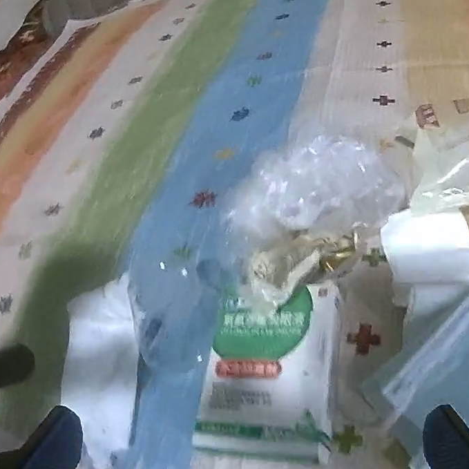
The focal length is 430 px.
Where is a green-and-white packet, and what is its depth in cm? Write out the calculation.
Position in the image: (267, 375)
Endpoints: (209, 362), (334, 374)
Size in the image = √((334 − 209)² + (374 − 362)²) = 126 px
Physical size ≈ 7.0 cm
Distance from the camera = focal length × physical size ÷ size in the image = 430 × 7.0 ÷ 126 = 23.9 cm
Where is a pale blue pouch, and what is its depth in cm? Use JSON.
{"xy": [456, 388], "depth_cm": 19.2}
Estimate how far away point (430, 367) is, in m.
0.202
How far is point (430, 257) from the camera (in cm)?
25.0
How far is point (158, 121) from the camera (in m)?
0.445
